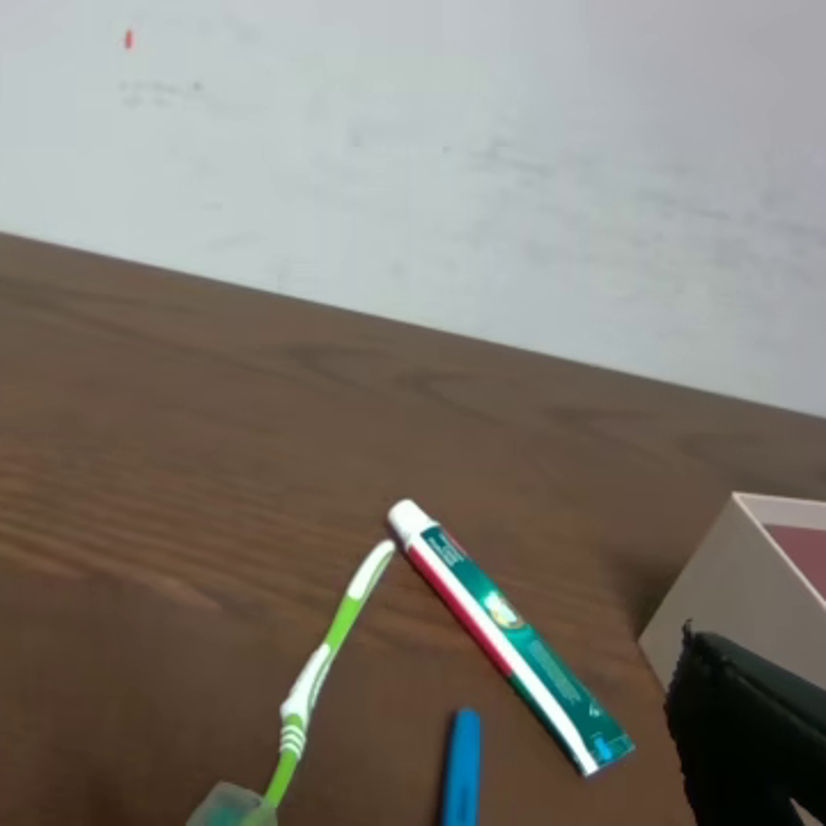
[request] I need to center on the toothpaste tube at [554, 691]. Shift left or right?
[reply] Right
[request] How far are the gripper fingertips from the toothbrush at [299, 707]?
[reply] Approximately 0.197 m
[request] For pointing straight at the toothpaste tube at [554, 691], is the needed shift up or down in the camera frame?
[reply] Down
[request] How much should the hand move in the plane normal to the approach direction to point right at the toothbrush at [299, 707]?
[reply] Left by 0.001 m; down by 0.148 m
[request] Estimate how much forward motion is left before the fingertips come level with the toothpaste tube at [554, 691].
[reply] Approximately 0.150 m
